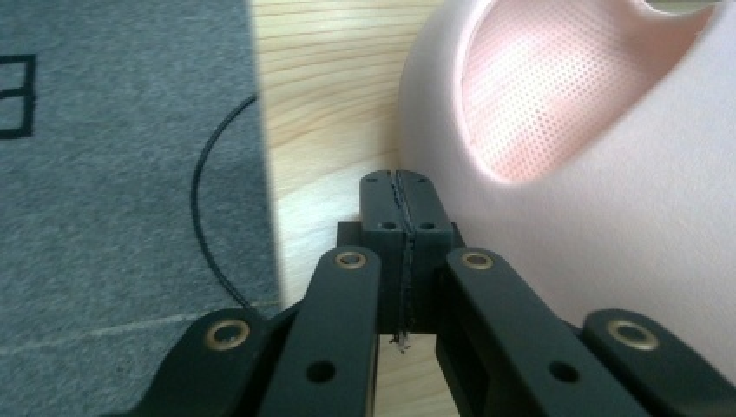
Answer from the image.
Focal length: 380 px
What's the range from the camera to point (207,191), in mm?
approximately 799 mm
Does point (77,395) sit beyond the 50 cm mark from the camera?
yes
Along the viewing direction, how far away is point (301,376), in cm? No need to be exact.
approximately 5 cm
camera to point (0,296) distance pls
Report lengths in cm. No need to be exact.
approximately 68 cm
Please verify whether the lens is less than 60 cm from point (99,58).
no
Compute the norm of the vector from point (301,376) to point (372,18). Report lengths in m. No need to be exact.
approximately 0.14 m
